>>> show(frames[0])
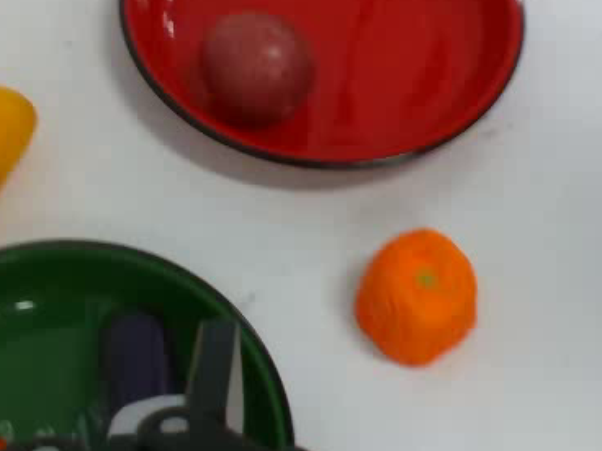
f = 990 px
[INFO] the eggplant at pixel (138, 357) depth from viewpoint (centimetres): 45.8
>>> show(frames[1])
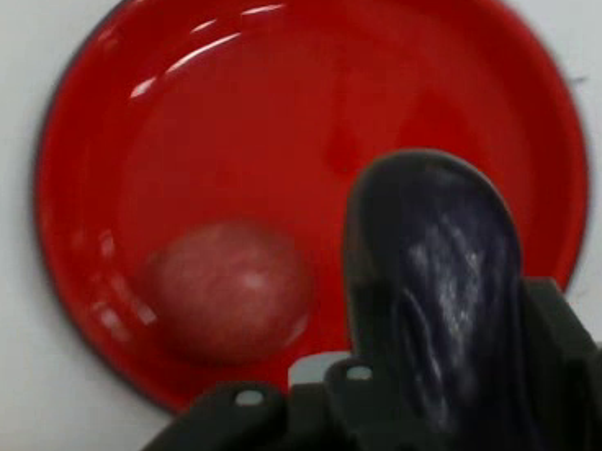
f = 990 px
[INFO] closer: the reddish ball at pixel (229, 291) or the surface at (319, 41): reddish ball at pixel (229, 291)
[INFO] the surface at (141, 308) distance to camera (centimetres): 43.0
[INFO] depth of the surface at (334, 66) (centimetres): 47.4
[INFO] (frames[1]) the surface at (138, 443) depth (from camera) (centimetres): 41.9
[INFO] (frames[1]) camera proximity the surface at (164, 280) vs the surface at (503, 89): surface at (164, 280)
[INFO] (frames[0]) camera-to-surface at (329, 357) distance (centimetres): 51.4
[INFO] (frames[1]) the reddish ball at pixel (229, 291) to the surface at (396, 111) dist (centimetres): 13.4
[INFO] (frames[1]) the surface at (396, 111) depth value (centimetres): 46.5
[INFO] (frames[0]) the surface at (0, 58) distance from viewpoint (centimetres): 59.9
